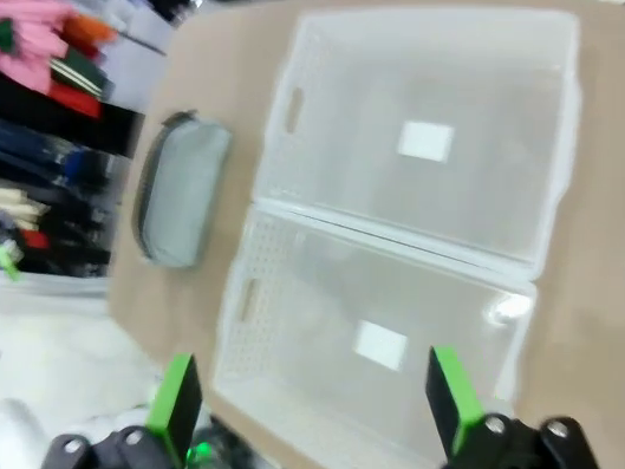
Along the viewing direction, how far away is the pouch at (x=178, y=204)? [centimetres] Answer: 58 cm.
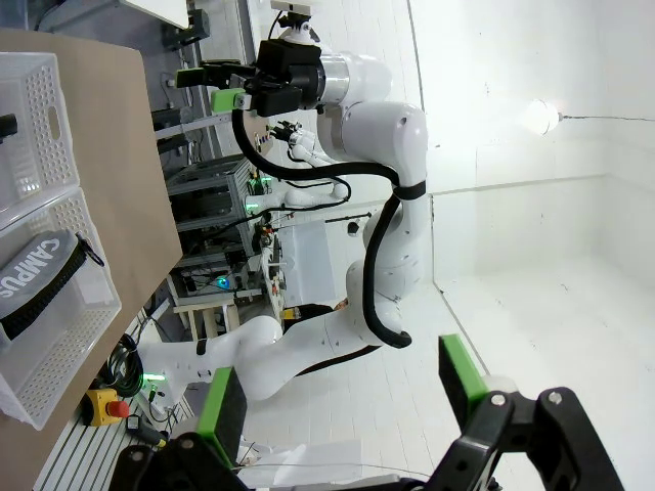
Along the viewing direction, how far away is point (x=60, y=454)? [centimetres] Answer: 50 cm.
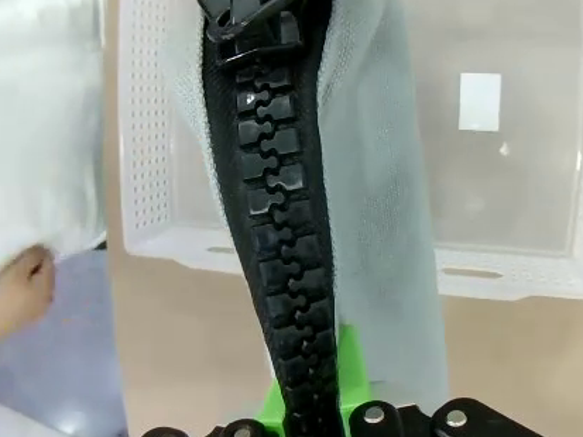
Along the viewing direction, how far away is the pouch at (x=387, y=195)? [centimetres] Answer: 16 cm.
